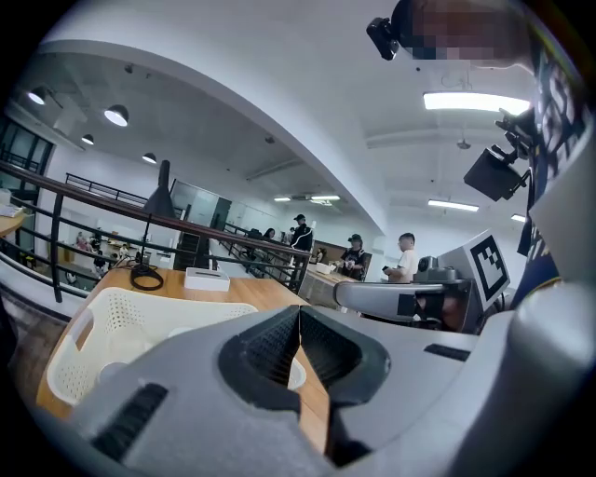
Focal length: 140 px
the spot at pixel <386, 206> camera depth: 392 cm
the spot at pixel <286, 292> camera distance: 91 cm
the spot at pixel <195, 198> camera distance: 495 cm
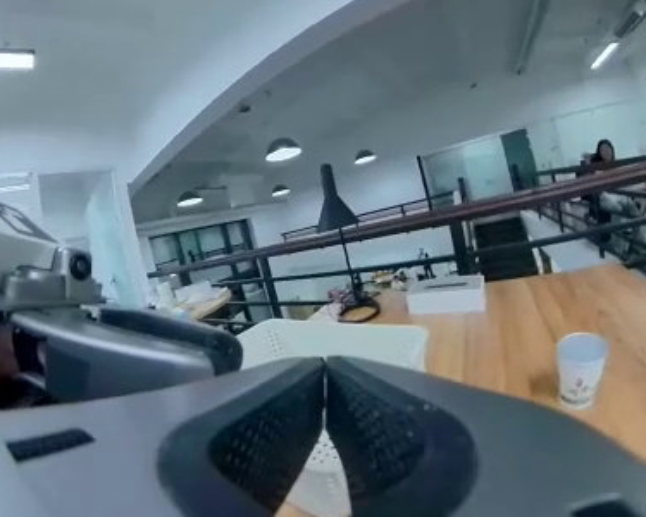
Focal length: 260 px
the spot at pixel <316, 333> camera depth: 49 cm
the spot at pixel <252, 355> camera distance: 52 cm
the spot at pixel <130, 149> camera distance: 262 cm
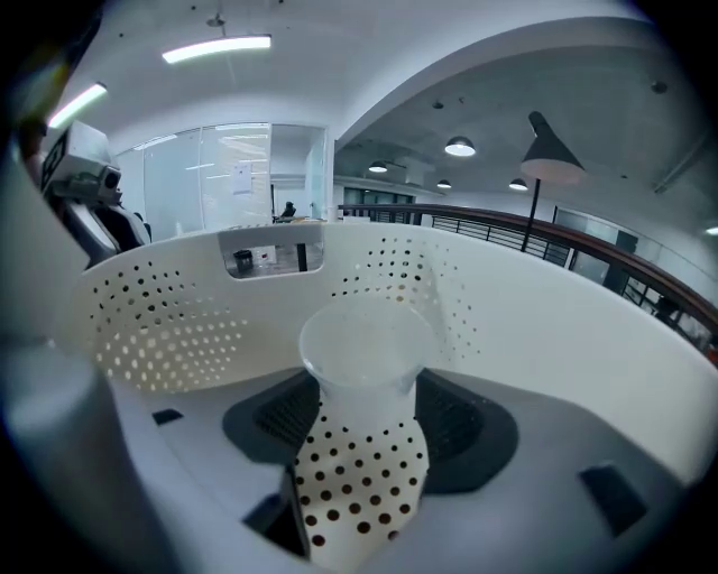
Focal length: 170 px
the spot at pixel <518, 329> camera depth: 7 cm
the spot at pixel <291, 279> camera distance: 12 cm
the spot at pixel <465, 144> camera distance: 196 cm
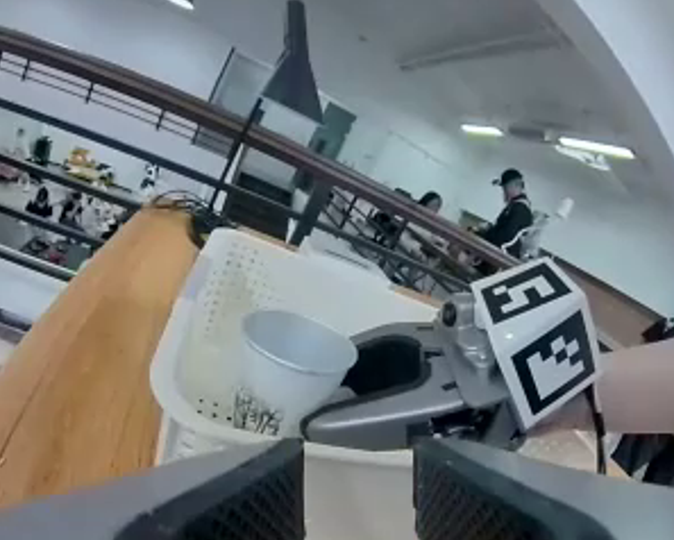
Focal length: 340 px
the spot at pixel <76, 473> camera depth: 18 cm
the spot at pixel <157, 37> camera distance: 455 cm
the spot at pixel <105, 473> camera distance: 20 cm
